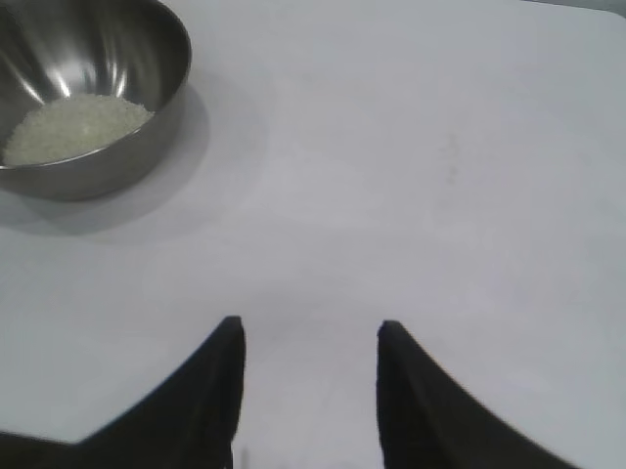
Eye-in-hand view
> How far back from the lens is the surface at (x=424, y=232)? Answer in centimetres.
I'd estimate 39.8 cm.
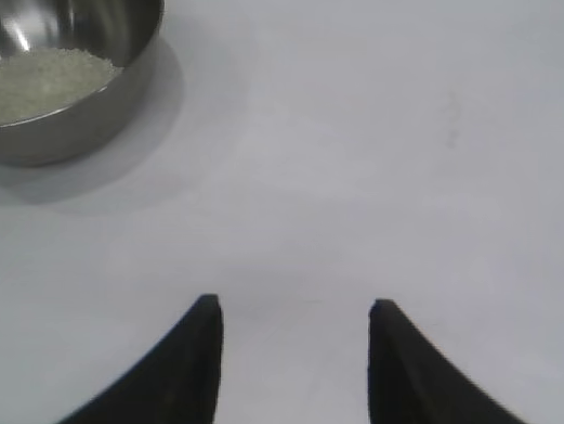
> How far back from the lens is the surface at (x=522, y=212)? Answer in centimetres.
I'd estimate 38.8 cm.
